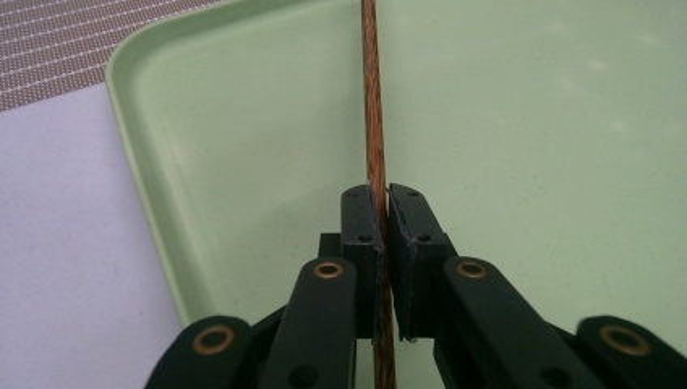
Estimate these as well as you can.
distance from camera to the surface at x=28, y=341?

About 0.114 m.

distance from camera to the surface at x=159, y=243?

About 0.117 m.

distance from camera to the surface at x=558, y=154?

About 0.159 m.

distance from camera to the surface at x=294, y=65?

About 0.180 m.

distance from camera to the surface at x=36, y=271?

About 0.125 m.

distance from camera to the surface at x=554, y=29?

About 0.203 m.

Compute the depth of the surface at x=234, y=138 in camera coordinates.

About 0.156 m.

